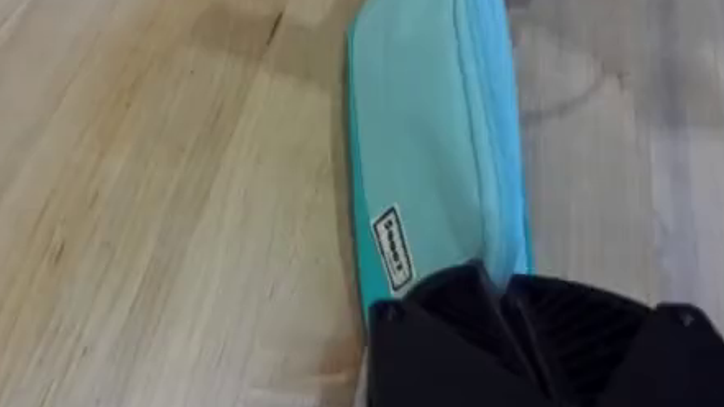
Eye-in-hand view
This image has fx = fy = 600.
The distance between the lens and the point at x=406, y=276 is 225 mm.
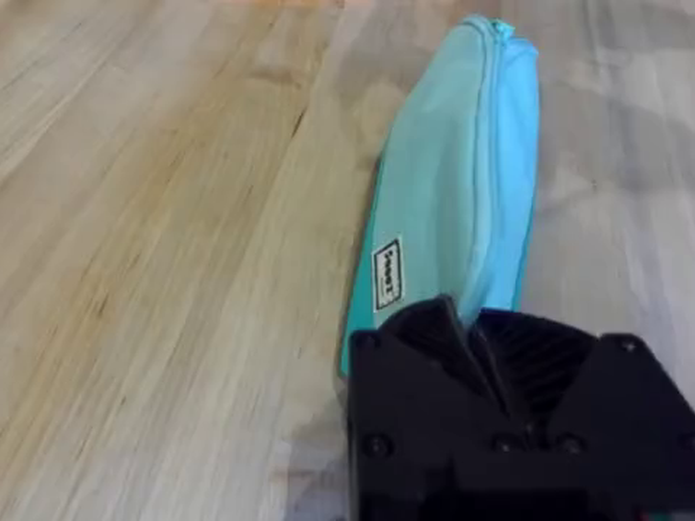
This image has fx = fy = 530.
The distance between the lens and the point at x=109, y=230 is 281 mm.
